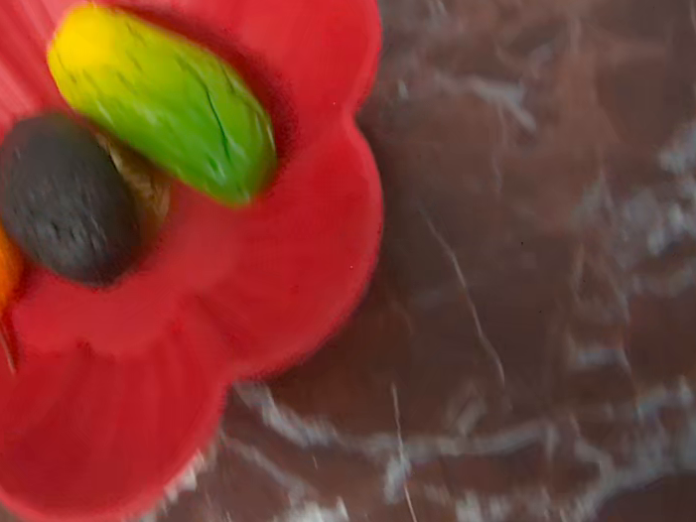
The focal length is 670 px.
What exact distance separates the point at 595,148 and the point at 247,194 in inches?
4.82

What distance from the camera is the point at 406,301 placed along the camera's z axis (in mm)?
256

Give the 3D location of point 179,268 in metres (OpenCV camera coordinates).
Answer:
(-0.069, 0.003, 0.269)

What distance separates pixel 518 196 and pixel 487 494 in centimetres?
9.4

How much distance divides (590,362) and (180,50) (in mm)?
173

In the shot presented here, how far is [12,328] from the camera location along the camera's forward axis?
0.886 feet

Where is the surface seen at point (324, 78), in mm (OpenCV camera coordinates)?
(-10, -64, 252)

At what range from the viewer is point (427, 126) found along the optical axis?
277 millimetres

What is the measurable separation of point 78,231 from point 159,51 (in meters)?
0.075

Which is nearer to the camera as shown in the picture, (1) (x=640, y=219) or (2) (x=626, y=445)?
(2) (x=626, y=445)

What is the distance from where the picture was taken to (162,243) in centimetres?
27.3

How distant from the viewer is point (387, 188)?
271 millimetres

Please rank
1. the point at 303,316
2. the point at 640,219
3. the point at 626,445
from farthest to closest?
the point at 640,219 > the point at 626,445 > the point at 303,316

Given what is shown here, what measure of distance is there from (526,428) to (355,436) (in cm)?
5.2

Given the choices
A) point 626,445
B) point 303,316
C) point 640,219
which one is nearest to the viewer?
point 303,316

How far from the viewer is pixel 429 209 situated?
26.6 centimetres

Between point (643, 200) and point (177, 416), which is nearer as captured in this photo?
point (177, 416)

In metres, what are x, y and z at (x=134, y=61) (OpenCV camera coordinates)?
(-0.084, -0.074, 0.251)

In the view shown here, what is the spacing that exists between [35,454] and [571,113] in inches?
8.70

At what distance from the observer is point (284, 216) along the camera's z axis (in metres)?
0.254

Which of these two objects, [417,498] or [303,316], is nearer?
[303,316]

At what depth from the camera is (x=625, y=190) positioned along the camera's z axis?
260mm

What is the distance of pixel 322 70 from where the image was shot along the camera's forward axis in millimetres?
255
